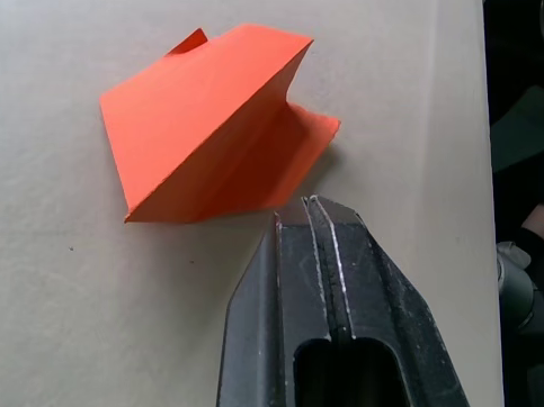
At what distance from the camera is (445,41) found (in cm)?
37.1

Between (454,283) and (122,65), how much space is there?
0.639ft

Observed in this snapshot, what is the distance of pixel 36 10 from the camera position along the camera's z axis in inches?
8.29

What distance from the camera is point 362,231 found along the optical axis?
0.242 feet

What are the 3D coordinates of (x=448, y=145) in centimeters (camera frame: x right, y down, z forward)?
(11.4, -3.7, 28.2)

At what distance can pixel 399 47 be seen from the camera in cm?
32.9

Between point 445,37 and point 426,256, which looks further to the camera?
point 445,37

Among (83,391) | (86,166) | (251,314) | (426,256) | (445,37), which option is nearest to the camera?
(251,314)

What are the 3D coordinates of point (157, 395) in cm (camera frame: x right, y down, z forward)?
(-3.6, 6.1, 14.3)

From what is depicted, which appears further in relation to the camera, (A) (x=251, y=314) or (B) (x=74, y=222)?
(B) (x=74, y=222)

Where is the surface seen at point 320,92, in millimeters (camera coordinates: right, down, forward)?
(29, -65, 259)

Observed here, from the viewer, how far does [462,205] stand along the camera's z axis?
255 millimetres

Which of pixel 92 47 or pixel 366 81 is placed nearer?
pixel 92 47

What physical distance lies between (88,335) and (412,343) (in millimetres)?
116

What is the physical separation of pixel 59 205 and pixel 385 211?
0.15 meters

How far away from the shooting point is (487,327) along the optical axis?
0.22 meters

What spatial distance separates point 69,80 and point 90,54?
0.84 inches

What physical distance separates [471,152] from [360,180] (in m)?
0.10

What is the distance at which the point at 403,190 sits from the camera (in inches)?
9.51

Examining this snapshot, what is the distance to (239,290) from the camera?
2.73 inches

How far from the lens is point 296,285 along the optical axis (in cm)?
6.5

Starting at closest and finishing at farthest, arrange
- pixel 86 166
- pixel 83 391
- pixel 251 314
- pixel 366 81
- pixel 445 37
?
pixel 251 314 → pixel 83 391 → pixel 86 166 → pixel 366 81 → pixel 445 37

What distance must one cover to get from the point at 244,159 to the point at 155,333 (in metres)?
0.08
